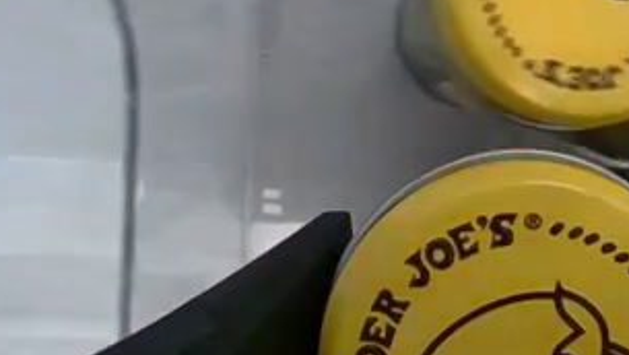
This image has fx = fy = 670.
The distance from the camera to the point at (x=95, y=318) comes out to 234 millimetres.
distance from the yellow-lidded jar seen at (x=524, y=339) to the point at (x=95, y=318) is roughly 187 millimetres
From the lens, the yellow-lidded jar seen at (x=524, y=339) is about 72 millimetres away.
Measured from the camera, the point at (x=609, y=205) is 70 millimetres away.
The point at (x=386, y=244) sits 75 millimetres from the camera.
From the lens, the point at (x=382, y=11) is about 214 millimetres away.
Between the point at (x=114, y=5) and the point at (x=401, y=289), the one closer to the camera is the point at (x=401, y=289).
